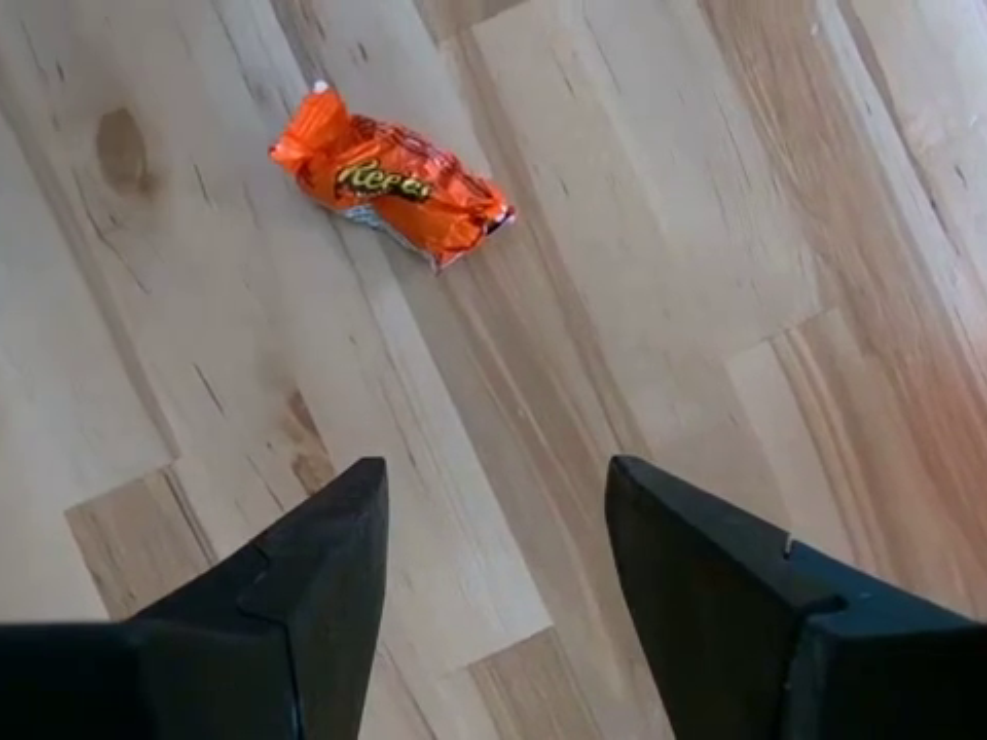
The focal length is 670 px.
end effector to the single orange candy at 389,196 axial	11.4 cm
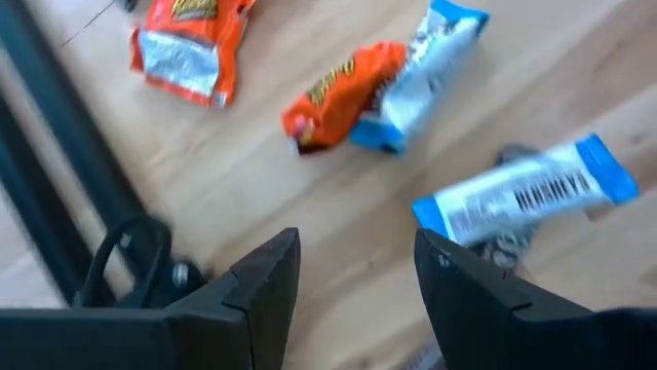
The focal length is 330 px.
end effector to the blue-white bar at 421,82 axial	8.5 cm
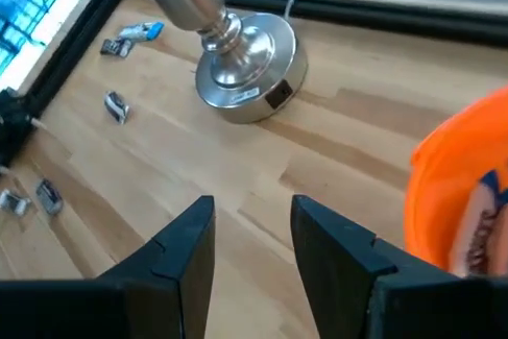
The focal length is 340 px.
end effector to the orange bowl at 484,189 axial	9.4 cm
